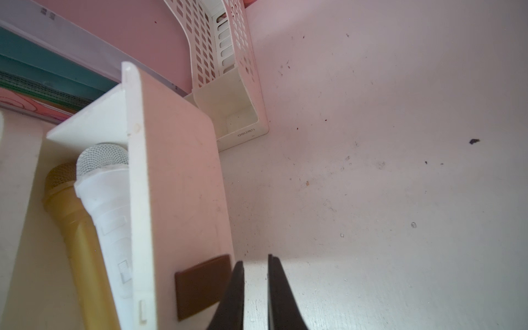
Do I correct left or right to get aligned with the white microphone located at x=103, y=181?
left
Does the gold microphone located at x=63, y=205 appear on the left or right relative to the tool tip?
I'm going with left.
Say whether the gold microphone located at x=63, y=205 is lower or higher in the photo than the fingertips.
The gold microphone located at x=63, y=205 is higher in the photo.
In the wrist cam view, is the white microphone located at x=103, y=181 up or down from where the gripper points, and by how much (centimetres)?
Should be 0.9cm up.
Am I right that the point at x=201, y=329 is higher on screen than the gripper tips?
No.
